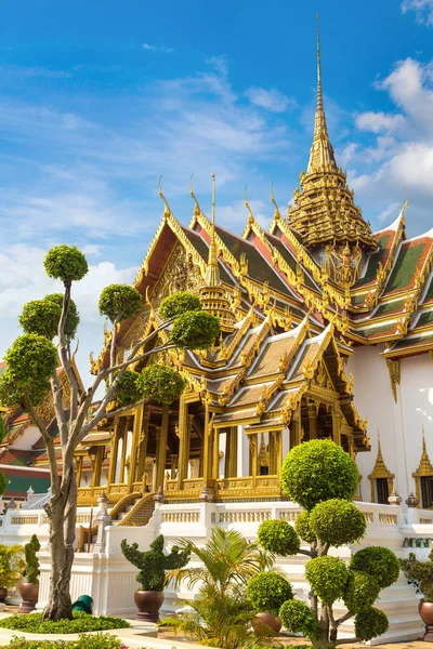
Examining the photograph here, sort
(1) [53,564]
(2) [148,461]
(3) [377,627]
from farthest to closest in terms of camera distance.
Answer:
(2) [148,461], (1) [53,564], (3) [377,627]

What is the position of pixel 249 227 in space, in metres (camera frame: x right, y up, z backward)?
(1.10, 3.23, -22.08)

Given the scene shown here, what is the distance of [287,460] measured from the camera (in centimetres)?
660

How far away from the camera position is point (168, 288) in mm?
18625

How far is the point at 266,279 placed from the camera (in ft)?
61.6

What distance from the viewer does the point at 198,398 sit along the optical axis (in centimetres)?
1079

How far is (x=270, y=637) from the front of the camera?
20.4ft

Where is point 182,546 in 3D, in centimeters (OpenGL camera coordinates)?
(-46, -298, -888)

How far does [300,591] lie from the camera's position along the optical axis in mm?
7773

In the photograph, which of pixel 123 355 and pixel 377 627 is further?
pixel 123 355

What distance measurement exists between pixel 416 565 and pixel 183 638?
123 inches

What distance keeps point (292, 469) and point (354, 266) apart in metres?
16.3

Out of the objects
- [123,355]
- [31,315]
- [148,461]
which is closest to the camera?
[31,315]

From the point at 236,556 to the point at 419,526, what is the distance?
338cm

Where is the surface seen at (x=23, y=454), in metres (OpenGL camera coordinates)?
(-6.53, -4.41, -22.38)

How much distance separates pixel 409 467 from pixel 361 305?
547 centimetres

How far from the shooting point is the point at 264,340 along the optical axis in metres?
11.9

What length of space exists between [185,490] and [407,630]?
3846 mm

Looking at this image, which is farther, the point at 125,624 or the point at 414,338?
the point at 414,338

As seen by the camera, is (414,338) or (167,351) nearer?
(167,351)

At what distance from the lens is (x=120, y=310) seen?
9.02m

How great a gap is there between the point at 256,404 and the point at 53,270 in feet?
12.0

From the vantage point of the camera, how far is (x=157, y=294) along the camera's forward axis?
19172mm
